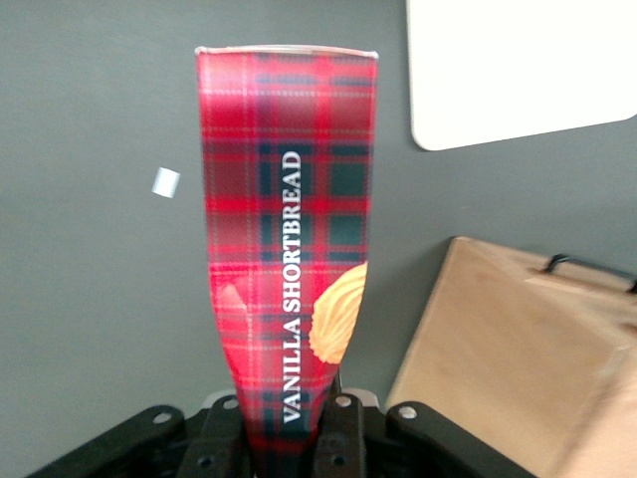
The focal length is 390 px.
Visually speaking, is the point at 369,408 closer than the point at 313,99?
No

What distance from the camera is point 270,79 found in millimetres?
86

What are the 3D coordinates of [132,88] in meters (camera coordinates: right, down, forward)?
(-0.231, -0.192, 0.471)

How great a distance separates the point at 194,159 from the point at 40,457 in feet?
1.820

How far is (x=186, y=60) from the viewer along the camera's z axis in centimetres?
47.2

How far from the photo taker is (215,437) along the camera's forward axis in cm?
9.6

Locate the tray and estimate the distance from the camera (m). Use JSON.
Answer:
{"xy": [498, 81], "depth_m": 0.545}

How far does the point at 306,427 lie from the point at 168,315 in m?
0.527

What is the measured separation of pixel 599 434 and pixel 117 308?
0.605 m

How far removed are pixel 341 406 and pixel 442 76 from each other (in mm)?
526

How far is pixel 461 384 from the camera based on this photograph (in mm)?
538

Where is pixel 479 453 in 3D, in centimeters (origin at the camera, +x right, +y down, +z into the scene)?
(3.8, 5.0, 9.1)

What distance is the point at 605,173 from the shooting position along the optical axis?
0.625 meters

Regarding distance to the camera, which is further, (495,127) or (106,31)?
(495,127)

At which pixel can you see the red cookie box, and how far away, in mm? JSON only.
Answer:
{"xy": [288, 249], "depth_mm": 98}

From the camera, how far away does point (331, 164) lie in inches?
3.67

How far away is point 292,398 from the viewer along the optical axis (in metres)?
0.105

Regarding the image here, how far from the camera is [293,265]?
9.9 centimetres
